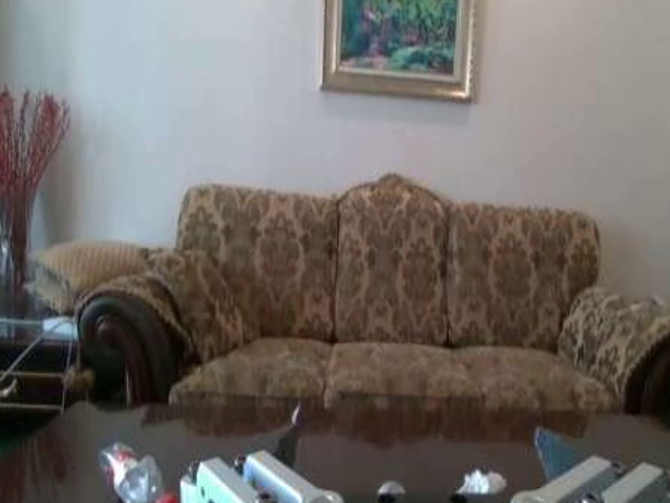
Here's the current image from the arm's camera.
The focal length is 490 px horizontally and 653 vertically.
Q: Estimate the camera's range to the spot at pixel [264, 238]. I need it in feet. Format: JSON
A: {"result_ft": 7.8}
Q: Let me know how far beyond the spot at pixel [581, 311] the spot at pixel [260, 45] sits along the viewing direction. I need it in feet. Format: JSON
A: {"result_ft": 1.6}
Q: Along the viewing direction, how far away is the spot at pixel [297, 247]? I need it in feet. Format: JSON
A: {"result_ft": 7.8}
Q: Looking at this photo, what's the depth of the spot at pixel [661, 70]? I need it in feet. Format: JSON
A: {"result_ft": 8.4}
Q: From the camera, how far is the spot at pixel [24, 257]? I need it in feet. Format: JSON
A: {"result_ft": 8.4}
